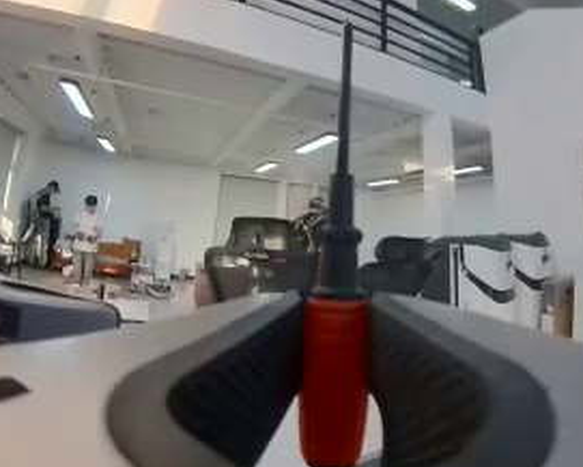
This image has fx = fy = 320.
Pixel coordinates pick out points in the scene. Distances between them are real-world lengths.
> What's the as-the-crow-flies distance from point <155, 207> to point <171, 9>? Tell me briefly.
Straight-line distance, point <155, 207> to point <171, 9>: 4.69 metres.
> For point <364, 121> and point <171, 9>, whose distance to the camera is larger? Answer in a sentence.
Of the two, point <364, 121> and point <171, 9>, the farther is point <364, 121>.
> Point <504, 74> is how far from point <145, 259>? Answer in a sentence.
The vector from point <145, 259> to point <504, 74> has a length of 6.71 metres.
